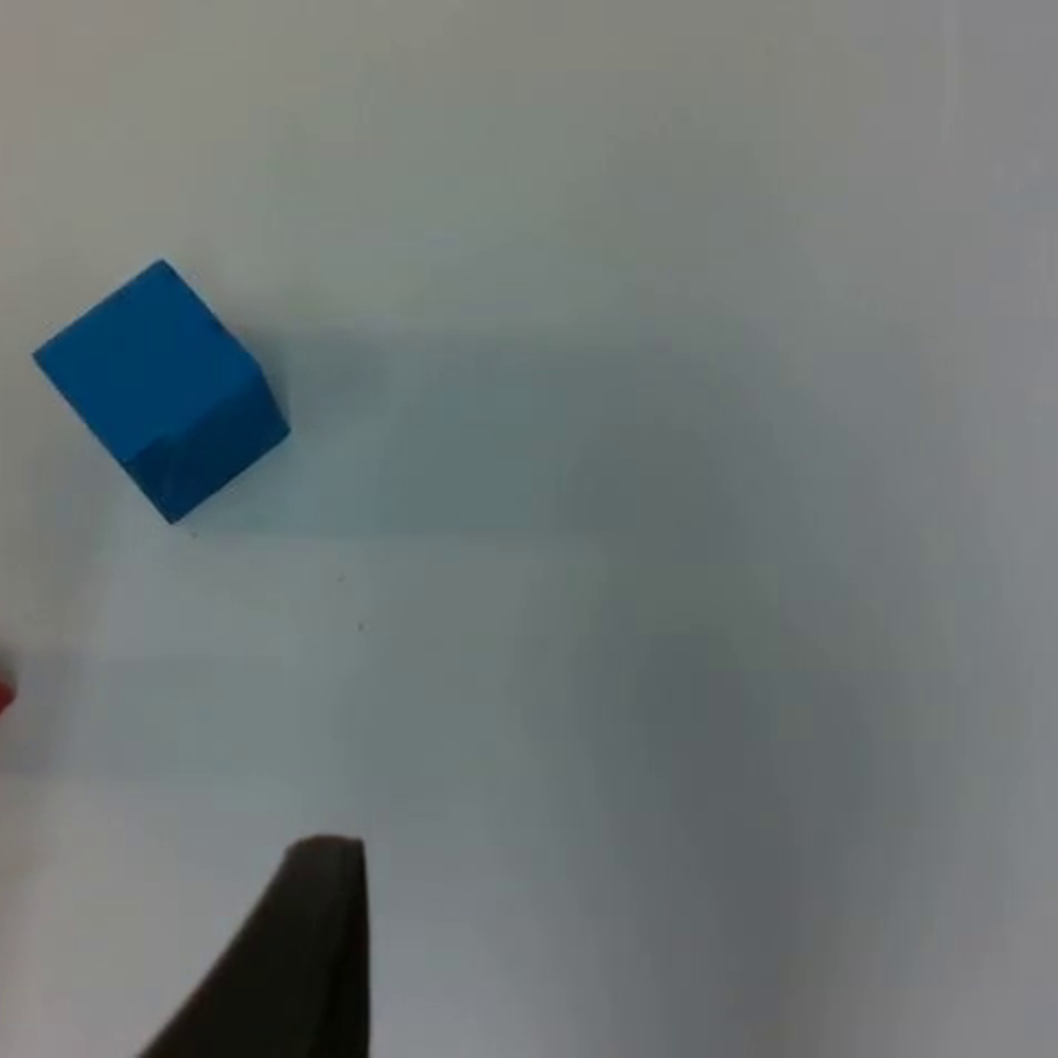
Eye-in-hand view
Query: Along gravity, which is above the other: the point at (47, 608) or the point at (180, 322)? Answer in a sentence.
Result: The point at (180, 322) is higher.
